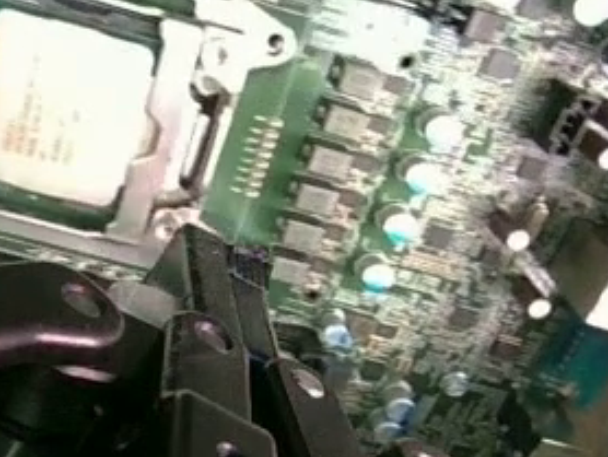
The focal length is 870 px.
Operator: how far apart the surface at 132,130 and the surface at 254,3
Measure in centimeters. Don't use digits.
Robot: four centimetres
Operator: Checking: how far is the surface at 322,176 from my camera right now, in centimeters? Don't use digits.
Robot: twenty-two centimetres
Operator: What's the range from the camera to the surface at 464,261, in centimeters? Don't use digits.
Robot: twenty-five centimetres
